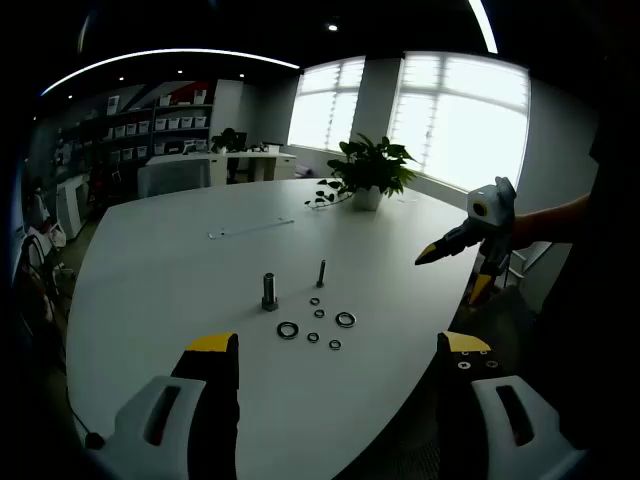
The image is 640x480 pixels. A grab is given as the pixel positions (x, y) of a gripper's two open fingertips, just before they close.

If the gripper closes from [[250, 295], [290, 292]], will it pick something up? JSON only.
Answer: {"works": true}

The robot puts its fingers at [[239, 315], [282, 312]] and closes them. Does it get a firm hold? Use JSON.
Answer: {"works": false, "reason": "misses"}

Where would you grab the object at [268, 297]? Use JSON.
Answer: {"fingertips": [[258, 294], [282, 292]]}

